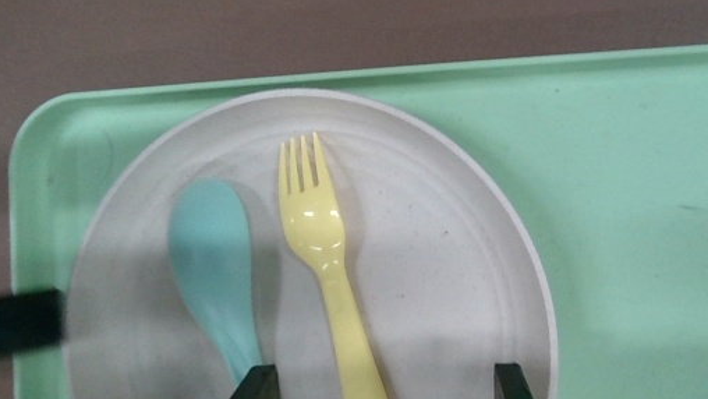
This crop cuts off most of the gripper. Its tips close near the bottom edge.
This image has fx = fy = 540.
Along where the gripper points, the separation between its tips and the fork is 2.5 in.
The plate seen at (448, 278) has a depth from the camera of 8.7 in.
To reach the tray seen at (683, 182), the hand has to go right.
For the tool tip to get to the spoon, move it 3.0 in left, 1.3 in up and 2.5 in forward.
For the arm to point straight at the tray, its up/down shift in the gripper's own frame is 2.2 in up.
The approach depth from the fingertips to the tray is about 2.2 in.
